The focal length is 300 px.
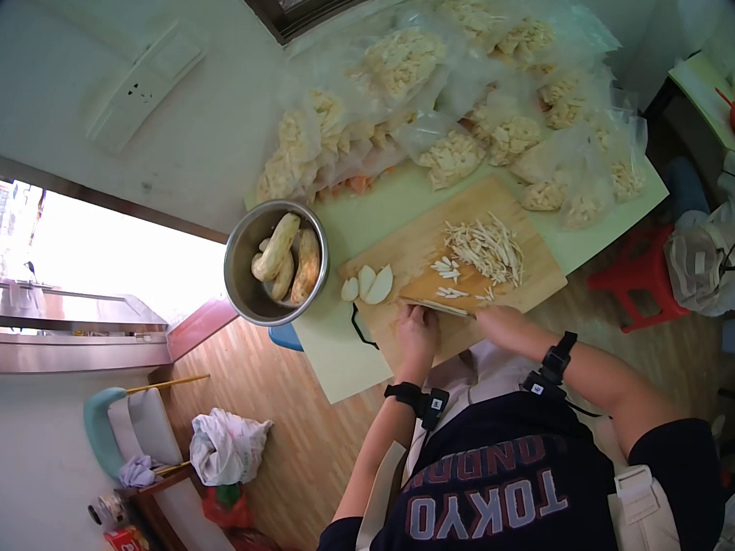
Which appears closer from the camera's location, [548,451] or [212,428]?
[548,451]

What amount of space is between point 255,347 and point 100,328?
1.43m

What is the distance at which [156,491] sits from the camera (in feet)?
3.18

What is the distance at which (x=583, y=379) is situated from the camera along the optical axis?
303 mm

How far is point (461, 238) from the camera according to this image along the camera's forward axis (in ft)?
1.80

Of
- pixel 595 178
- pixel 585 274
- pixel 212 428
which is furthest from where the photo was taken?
pixel 212 428

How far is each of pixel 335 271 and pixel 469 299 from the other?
0.927 ft

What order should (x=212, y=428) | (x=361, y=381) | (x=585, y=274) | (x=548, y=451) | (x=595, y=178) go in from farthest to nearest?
(x=212, y=428) > (x=585, y=274) > (x=361, y=381) > (x=595, y=178) > (x=548, y=451)

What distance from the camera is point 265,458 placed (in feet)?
4.57

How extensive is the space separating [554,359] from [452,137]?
1.489 ft

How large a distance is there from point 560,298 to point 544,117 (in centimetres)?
79.2

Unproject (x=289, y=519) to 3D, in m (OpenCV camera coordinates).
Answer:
(-0.458, 1.421, 1.308)

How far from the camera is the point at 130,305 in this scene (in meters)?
1.86

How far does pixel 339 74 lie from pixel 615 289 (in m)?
1.19

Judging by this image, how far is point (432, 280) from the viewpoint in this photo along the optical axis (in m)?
0.57

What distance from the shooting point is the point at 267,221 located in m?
0.69

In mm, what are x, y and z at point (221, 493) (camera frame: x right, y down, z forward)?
(-887, 1308, 1325)

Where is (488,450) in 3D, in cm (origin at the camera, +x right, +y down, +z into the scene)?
(12.1, 17.4, 24.9)

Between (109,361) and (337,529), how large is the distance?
2.23 meters

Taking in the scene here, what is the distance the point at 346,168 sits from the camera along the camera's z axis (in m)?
0.58

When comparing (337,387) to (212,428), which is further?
(212,428)

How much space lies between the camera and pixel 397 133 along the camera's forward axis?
51.3cm
